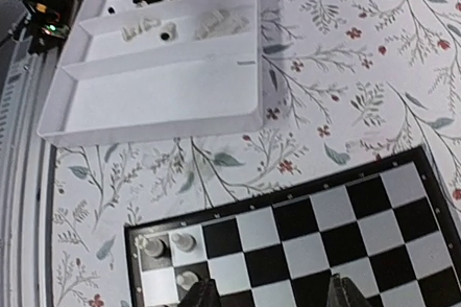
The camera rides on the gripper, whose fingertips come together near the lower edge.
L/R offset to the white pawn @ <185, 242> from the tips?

69 millimeters to the left, more or less.

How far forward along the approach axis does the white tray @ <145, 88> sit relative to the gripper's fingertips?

About 314 millimeters.

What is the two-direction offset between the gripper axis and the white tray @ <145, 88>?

You'd move 142 millimeters to the left and 58 millimeters down.

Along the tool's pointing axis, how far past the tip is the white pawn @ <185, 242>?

The white pawn @ <185, 242> is 144 millimeters ahead.

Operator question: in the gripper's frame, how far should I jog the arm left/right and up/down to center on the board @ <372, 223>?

To line the gripper up with the board @ <372, 223> in its own frame, it should move 85 millimeters to the right and 109 millimeters down.

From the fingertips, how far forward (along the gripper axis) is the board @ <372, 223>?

143 millimeters from the fingertips.

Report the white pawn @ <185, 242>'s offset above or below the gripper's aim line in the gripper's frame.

The up/down offset of the white pawn @ <185, 242> from the tool axis, in gripper coordinates, is 130 millimeters down.

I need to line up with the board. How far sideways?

Estimate: 85 millimeters to the right.

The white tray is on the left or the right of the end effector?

Looks like left.

